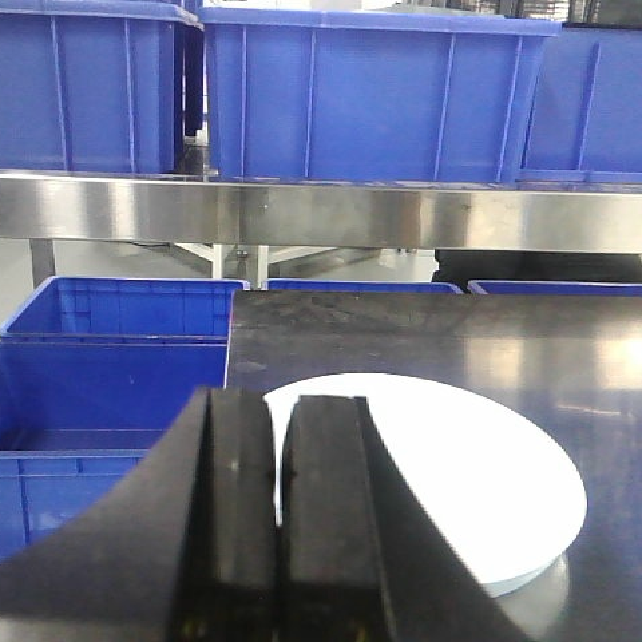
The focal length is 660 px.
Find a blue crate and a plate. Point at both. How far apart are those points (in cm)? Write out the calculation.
Blue crate: pixel (335, 94), depth: about 64.1 cm
Plate: pixel (500, 488), depth: about 35.9 cm
Gap across the image: about 30.5 cm
Depth gap = 64.1 - 35.9 = 28.2 cm
Total distance = sqrt(gap across the image^2 + depth gap^2) = sqrt(30.5^2 + 28.2^2) = 41.5 cm
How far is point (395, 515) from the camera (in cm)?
8.3
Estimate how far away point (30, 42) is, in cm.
61.3
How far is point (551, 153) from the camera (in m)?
0.755
